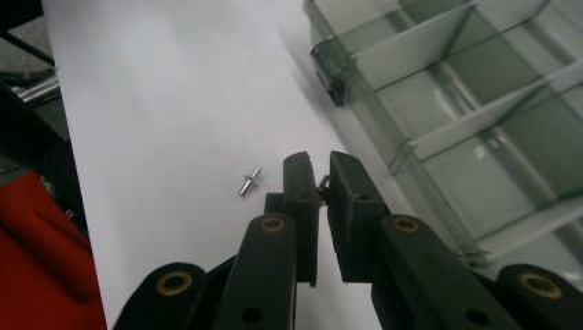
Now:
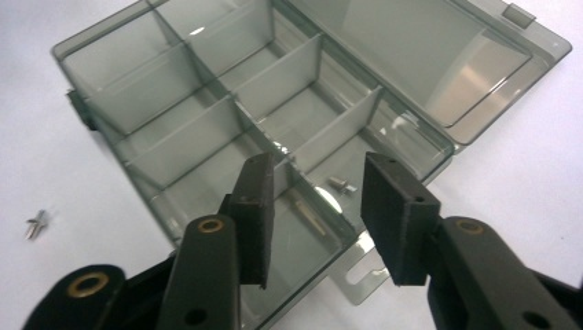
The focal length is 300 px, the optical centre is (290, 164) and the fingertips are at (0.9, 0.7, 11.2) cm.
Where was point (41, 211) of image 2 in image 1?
[258, 169]
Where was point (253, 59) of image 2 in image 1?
[507, 38]
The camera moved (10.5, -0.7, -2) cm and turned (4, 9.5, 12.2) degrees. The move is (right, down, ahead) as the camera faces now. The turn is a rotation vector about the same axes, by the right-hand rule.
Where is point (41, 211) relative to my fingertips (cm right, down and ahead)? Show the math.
Same point in image 1: (258, 169)
Lens distortion: small
With the camera's turn undone = (258, 169) rotated by (-4, -9.5, -12.2) degrees = (211, 203)
Parallax in x = 211 - 41 = 170 px
Pixels from centre = 211 - 290 = -79 px
Depth = (focal length * move right - pixels from centre * move ahead) / parallax = (300 * 10.5 - (-79) * (-2)) / 170 = (3150 - 158) / 170 = 2992 / 170 = 17.6 cm
Right of the camera ~ -14.8 cm
Down from the camera ~ 2.8 cm
Offset = (right, down, depth) - fingertips = (-14.8, 2.8, 17.6) - (0.9, 0.7, 11.2) = (-15.7, 2.1, 6.4) cm
If I closed now, would that point be between the fingertips? no
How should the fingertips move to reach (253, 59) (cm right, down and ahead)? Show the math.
Same point in image 1: (507, 38)
Lens distortion: small
With the camera's turn undone = (507, 38) rotated by (-4, -9.5, -12.2) degrees = (410, 39)
Parallax in x = 410 - 253 = 157 px
Pixels from centre = 410 - 290 = 120 px
Depth = (focal length * move right - pixels from centre * move ahead) / parallax = (300 * 10.5 - 120 * (-2)) / 157 = (3150 - (-240)) / 157 = 3390 / 157 = 21.6 cm
Right of the camera = (x - centre x) * depth / focal length = (253 - 290) * 21.6 / 300 = -2.7 cm
Down from the camera = (y - centre y) * depth / focal length = (59 - 164) * 21.6 / 300 = -7.6 cm
Offset = (right, down, depth) - fingertips = (-2.7, -7.6, 21.6) - (0.9, 0.7, 11.2) = (-3.6, -8.3, 10.4) cm
If I closed now, would that point be between the fingertips? no
